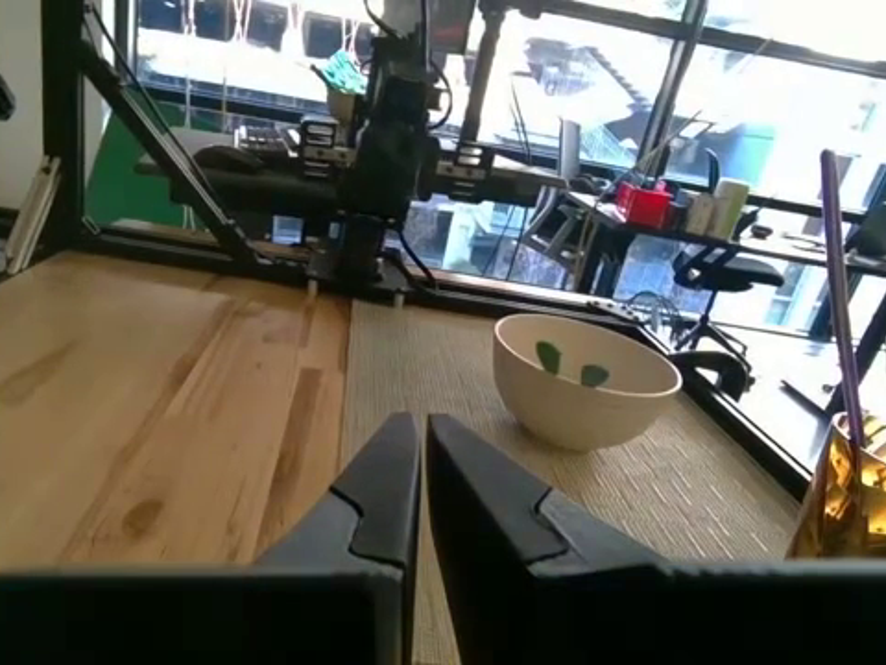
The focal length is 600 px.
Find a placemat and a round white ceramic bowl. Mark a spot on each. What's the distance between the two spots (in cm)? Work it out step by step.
Placemat: at (674, 486), depth ≈ 46.3 cm
Round white ceramic bowl: at (587, 418), depth ≈ 43.7 cm
Gap across the image ≈ 9.6 cm
Depth gap = 46.3 − 43.7 = 2.6 cm
Straight-line distance = √(gap across the image² + depth gap²) = √(9.6² + 2.6²) = 9.9 cm
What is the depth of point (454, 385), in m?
0.565
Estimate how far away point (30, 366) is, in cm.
45.8
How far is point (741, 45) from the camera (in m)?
3.235
